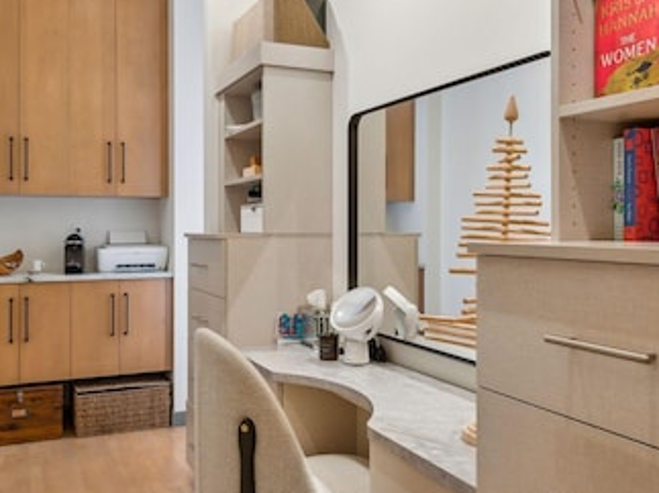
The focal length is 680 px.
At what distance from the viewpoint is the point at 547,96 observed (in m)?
1.73

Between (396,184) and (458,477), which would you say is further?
(396,184)

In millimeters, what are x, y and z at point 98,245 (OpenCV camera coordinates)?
(-1597, -7, 4630)

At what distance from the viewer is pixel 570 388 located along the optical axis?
1063mm

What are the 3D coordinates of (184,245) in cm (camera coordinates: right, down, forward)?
(-92, -1, 426)

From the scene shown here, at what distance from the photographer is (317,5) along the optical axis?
2.97m

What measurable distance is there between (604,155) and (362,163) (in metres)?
1.47

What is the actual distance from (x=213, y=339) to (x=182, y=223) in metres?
2.76

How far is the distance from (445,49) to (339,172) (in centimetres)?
83

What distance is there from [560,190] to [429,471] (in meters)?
0.63

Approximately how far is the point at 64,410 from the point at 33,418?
0.20 m

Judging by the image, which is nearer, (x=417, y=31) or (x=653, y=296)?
(x=653, y=296)

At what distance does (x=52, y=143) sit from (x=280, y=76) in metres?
2.02

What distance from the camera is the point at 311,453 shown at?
2.47m

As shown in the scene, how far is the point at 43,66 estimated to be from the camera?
4.14 meters

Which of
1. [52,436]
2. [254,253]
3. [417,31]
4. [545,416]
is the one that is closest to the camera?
[545,416]

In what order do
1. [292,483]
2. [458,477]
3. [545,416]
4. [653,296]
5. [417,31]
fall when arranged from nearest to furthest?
[653,296] → [545,416] → [458,477] → [292,483] → [417,31]

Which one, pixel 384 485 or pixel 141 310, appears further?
pixel 141 310

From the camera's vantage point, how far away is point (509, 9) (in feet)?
6.23

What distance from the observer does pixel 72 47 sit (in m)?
4.20

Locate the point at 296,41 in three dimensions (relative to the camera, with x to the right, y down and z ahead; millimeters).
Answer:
(-143, -882, 2904)

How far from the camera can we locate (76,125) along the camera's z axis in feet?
13.9

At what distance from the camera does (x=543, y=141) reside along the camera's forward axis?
1771 mm
